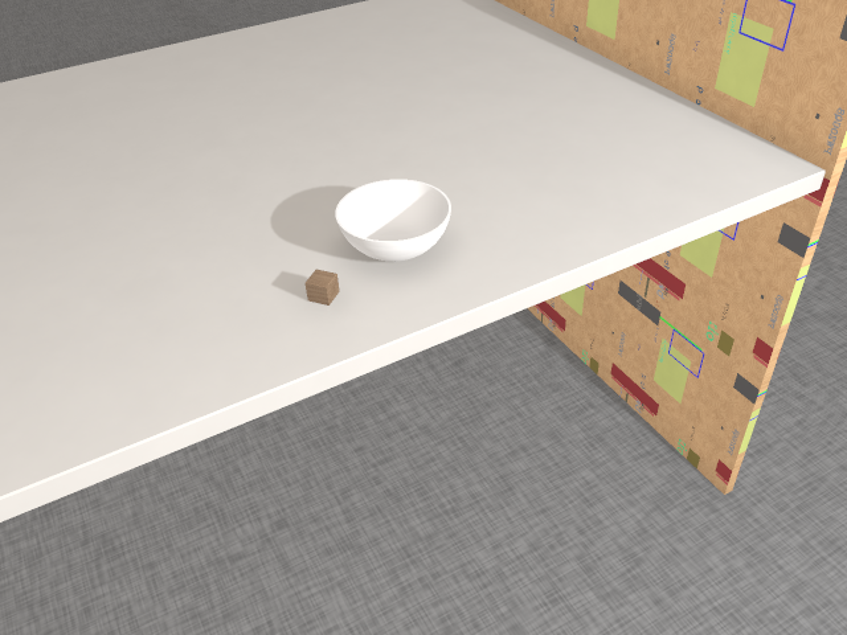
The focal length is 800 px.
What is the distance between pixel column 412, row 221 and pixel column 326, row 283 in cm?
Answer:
approx. 16.9 centimetres
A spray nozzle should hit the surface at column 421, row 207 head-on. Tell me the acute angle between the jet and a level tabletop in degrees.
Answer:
approx. 32°
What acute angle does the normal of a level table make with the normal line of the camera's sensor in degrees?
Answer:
approx. 50°
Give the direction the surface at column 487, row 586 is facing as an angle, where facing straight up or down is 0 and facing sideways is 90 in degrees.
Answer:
approx. 0°
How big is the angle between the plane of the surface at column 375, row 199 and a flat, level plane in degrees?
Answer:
approx. 66°
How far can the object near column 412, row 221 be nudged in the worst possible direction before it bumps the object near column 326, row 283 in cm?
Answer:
approx. 4.3 centimetres
